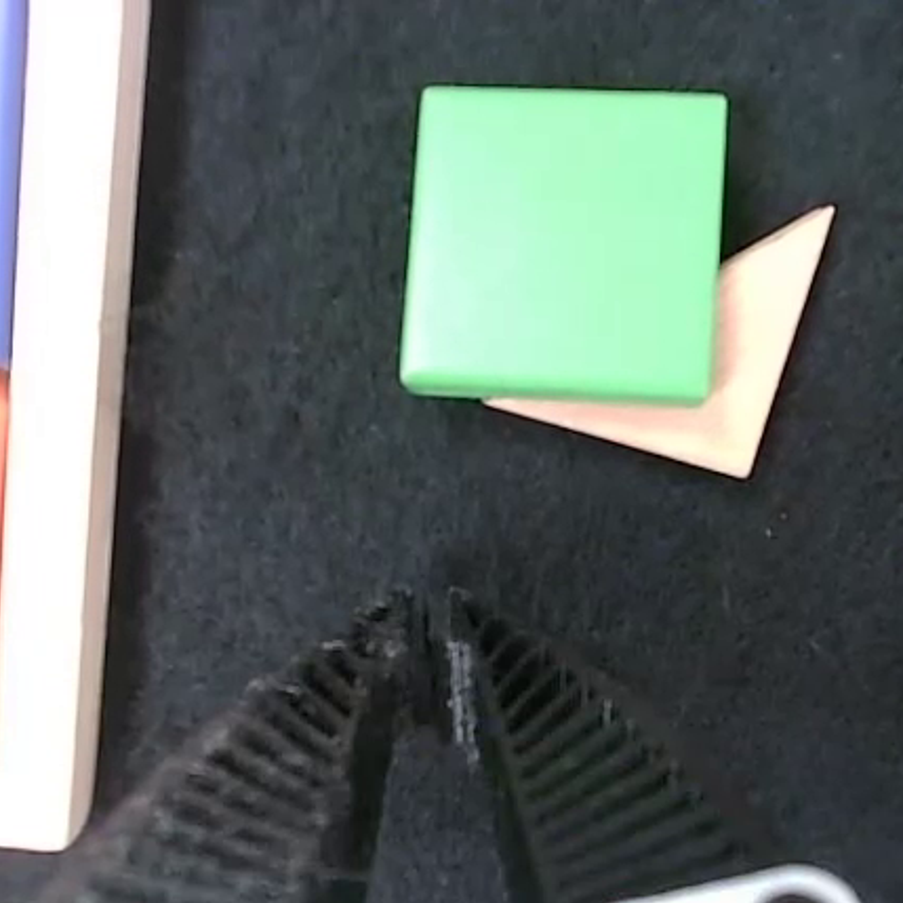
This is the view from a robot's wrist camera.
Question: If the green square stays put and the tan triangle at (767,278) is nudged so they separate, which way is the tan triangle nudged, right or left, as the camera sees it?
a: left
b: right
Answer: b

Question: The gripper is over the tan triangle and must go to the green square. Which way across the image should it move, right or left?
a: left
b: right
Answer: a

